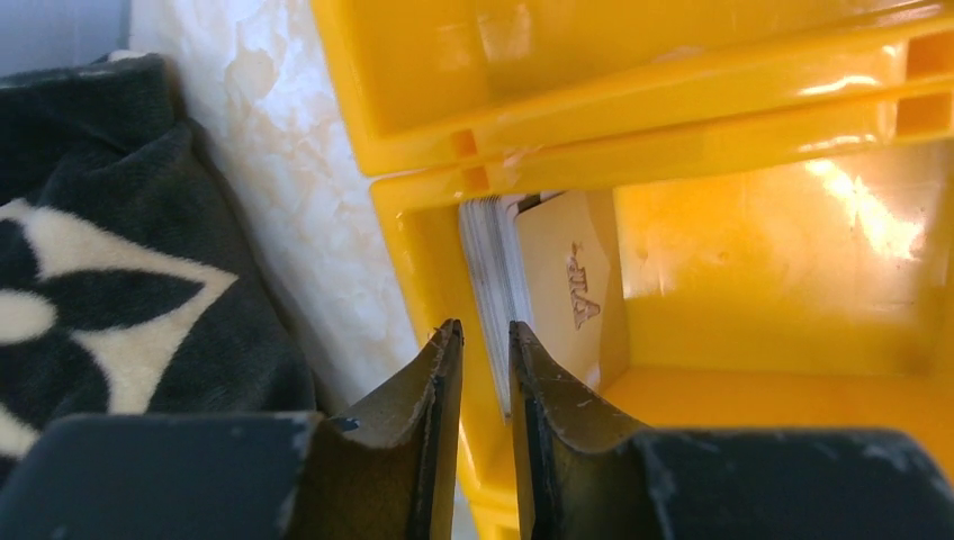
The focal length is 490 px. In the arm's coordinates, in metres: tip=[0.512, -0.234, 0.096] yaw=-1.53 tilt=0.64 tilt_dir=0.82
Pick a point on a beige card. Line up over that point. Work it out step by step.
Beige card: pixel (568, 281)
Spot straight below the gripper: (502, 314)
Gap right in the image ≈ 0.014 m
Gap up in the image ≈ 0.005 m
Image right, in the arm's axes = (cos(yaw), sin(yaw)) = (cos(-1.53), sin(-1.53)) = (0.041, -0.999)
Image up, in the arm's axes = (-sin(yaw), cos(yaw)) = (0.999, 0.041)
Move = gap right * image right + gap up * image up = 0.014 * (0.041, -0.999) + 0.005 * (0.999, 0.041) = (0.006, -0.014) m
Target = tip + move = (0.512, -0.234) + (0.006, -0.014) = (0.518, -0.248) m
Distance to move = sqrt(0.006^2 + (-0.014)^2) = 0.015 m
Lined up to begin with (within 0.02 m)? 0.015 < 0.02, so yes
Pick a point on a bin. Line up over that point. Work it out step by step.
Bin: pixel (765, 270)
Spot straight below the gripper: (502, 314)
Gap right in the image ≈ 0.075 m
Gap up in the image ≈ 0.008 m
Image right, in the arm's axes = (cos(yaw), sin(yaw)) = (cos(-1.53), sin(-1.53)) = (0.041, -0.999)
Image up, in the arm's axes = (-sin(yaw), cos(yaw)) = (0.999, 0.041)
Move = gap right * image right + gap up * image up = 0.075 * (0.041, -0.999) + 0.008 * (0.999, 0.041) = (0.011, -0.075) m
Target = tip + move = (0.512, -0.234) + (0.011, -0.075) = (0.523, -0.309) m
Distance to move = sqrt(0.011^2 + (-0.075)^2) = 0.076 m
Lined up to begin with (within 0.02 m)? 0.076 >= 0.02, so no
